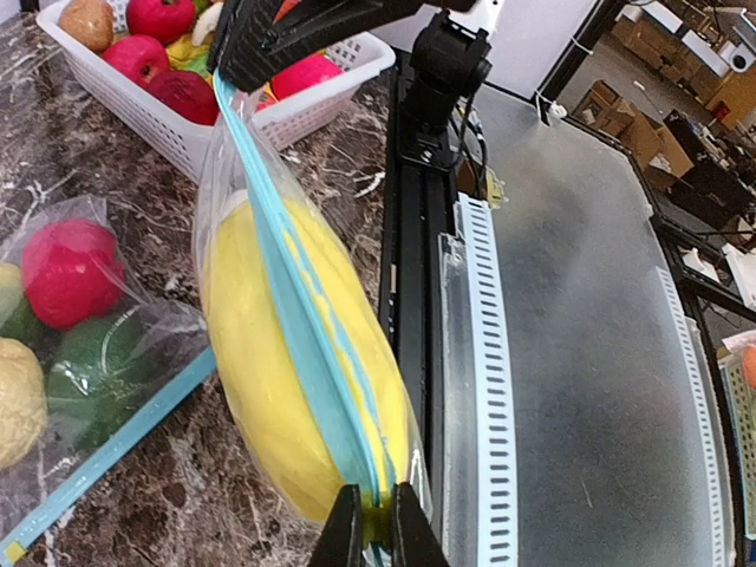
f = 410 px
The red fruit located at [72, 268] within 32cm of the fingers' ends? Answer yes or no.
yes
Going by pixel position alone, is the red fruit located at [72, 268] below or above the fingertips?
above
